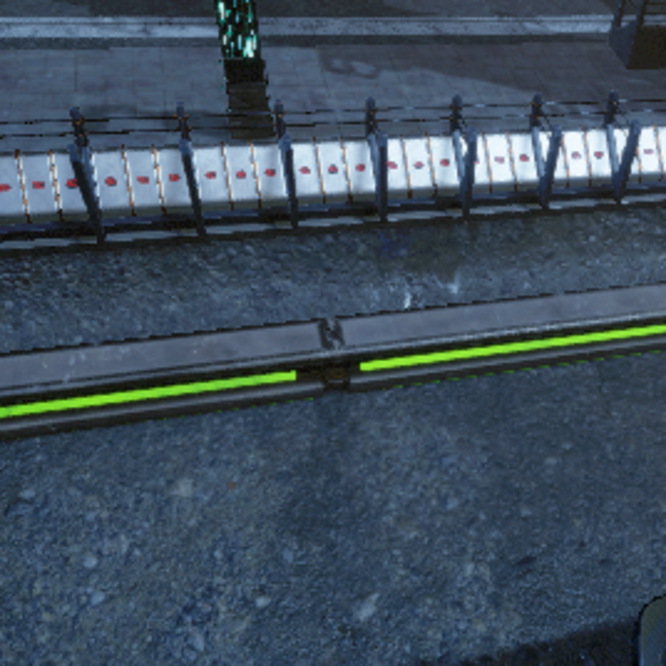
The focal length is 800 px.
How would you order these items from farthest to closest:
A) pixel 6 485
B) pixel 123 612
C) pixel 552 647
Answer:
pixel 6 485, pixel 123 612, pixel 552 647

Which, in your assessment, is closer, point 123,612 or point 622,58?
point 123,612

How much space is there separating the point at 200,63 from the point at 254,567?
8980 mm

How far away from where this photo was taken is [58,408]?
10.5m

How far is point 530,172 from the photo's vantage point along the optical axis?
11.8m

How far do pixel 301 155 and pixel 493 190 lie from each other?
2.71 m

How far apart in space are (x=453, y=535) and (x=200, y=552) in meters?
2.84

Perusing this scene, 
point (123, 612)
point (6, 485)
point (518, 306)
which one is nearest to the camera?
point (123, 612)

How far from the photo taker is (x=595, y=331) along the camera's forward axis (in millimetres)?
11054

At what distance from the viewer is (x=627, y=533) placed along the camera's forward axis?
8963mm

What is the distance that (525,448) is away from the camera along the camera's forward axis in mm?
9968

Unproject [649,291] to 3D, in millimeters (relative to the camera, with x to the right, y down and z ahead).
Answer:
(4588, -593, 10973)

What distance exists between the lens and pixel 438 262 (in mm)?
11773

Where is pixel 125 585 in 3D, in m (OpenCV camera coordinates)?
(-2.13, 2.76, 8.94)

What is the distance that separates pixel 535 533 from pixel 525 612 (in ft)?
3.49

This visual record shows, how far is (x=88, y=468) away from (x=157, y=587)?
6.19 feet

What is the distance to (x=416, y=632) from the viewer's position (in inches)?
325

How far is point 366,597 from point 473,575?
1.23 meters

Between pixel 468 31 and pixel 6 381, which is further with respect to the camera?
pixel 468 31

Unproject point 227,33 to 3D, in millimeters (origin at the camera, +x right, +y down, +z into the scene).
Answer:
(-1255, -3994, 12213)

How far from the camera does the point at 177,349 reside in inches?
410

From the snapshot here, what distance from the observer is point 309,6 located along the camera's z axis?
16.2m

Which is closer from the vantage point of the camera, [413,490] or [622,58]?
[413,490]
